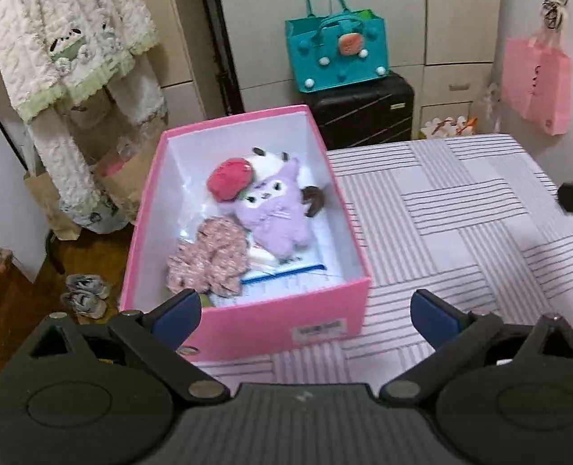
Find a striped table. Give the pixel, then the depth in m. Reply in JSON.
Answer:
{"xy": [456, 224], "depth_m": 0.390}

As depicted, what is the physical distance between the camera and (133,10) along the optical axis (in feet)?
2.503

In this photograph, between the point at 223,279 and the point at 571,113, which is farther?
the point at 571,113

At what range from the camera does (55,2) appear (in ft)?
1.679

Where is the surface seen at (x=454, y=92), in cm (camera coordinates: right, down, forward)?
(68.2, -56.5, 114.9)

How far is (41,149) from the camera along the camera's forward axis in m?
0.673

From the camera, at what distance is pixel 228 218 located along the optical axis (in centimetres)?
36.8

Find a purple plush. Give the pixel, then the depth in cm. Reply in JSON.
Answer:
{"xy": [274, 211], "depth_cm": 34.6}

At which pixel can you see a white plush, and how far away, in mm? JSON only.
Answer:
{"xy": [269, 157], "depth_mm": 414}

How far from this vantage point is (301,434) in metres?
0.046

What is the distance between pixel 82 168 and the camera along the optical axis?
79.0cm

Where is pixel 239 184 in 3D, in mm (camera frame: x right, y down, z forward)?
(-51, -52, 359)

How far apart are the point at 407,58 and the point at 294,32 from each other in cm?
46.4

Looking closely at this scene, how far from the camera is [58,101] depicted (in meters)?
0.650

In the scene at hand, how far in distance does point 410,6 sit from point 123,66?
94.8cm

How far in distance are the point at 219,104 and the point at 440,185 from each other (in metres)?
1.120

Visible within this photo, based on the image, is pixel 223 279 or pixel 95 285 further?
pixel 95 285

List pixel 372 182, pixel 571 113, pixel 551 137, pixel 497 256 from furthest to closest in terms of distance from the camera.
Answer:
1. pixel 551 137
2. pixel 571 113
3. pixel 372 182
4. pixel 497 256

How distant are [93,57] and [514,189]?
973 millimetres

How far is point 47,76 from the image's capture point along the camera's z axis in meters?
0.546

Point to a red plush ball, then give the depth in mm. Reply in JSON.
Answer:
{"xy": [229, 180], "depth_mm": 357}

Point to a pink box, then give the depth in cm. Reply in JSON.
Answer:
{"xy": [280, 319], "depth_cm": 25.9}
